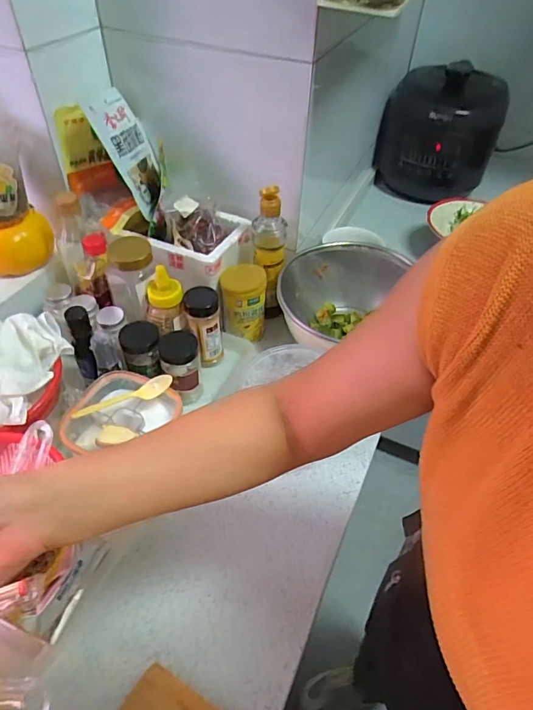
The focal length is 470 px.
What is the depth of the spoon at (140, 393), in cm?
63.1
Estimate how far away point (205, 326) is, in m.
0.747
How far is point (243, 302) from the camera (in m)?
0.783
